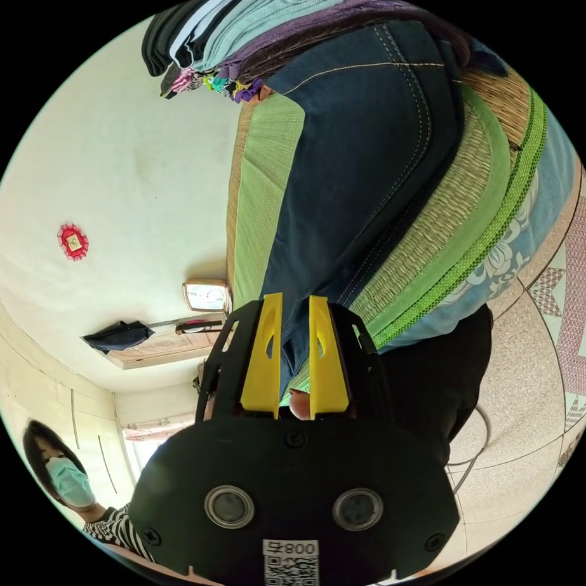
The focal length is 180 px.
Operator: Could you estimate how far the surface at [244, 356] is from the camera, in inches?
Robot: Roughly 3.0in.
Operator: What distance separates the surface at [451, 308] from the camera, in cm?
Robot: Around 11.6cm.
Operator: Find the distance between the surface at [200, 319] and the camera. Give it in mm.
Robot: Roughly 1586mm.
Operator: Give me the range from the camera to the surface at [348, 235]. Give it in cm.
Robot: Approximately 17.7cm.
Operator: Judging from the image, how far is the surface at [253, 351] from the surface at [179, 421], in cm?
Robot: Roughly 349.5cm.
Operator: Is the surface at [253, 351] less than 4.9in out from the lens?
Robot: yes
